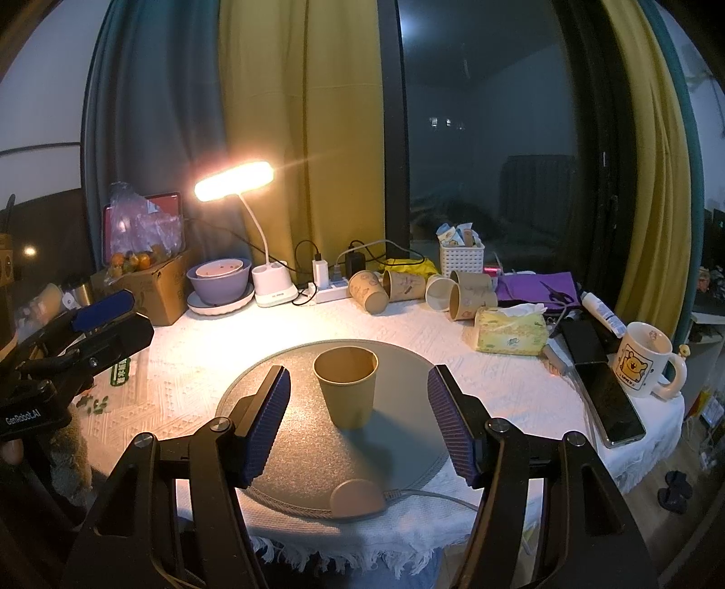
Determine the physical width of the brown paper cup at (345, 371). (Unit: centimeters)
5.7 centimeters

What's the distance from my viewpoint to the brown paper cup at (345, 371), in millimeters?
321 millimeters

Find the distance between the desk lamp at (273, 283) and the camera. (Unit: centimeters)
65.2 centimeters

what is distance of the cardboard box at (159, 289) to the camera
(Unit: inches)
19.1 inches

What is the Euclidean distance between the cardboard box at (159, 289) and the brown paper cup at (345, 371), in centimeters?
45.1 centimeters

